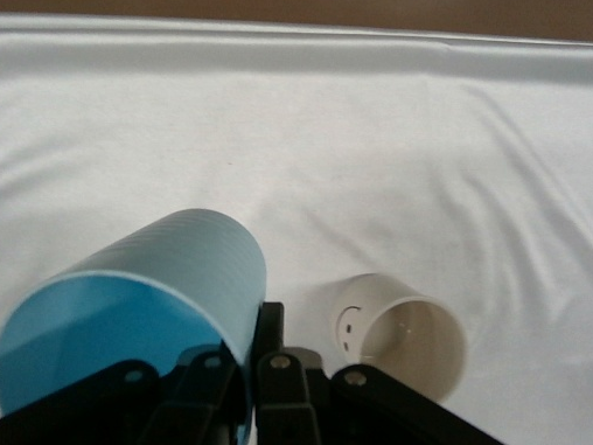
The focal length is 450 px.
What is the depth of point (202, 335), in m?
0.20
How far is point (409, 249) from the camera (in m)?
0.43
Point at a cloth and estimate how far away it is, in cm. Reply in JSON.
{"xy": [471, 167], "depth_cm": 44.1}
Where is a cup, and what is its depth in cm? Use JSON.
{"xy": [390, 327], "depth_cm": 42.3}
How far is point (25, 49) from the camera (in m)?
0.37
